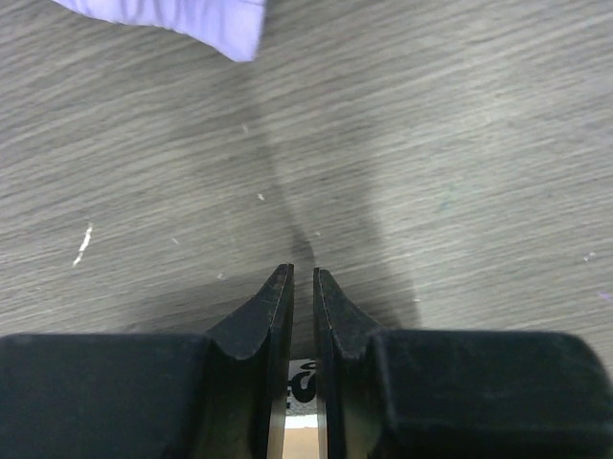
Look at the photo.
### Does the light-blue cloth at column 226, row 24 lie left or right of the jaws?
left

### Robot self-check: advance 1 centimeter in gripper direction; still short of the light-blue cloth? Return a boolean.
True

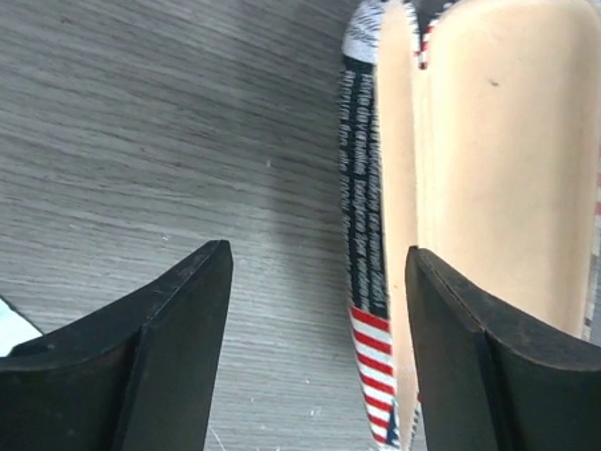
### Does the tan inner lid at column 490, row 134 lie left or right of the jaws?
right

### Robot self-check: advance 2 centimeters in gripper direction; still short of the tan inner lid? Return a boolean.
True

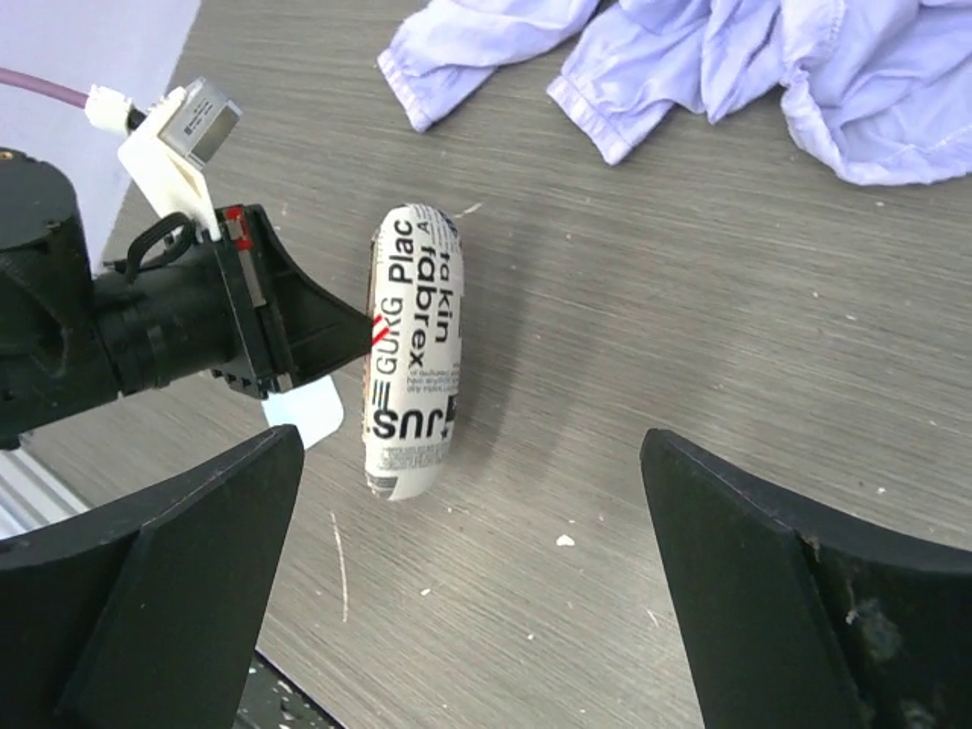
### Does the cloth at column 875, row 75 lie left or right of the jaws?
right

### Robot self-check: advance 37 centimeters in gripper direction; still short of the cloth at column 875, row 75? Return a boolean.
False

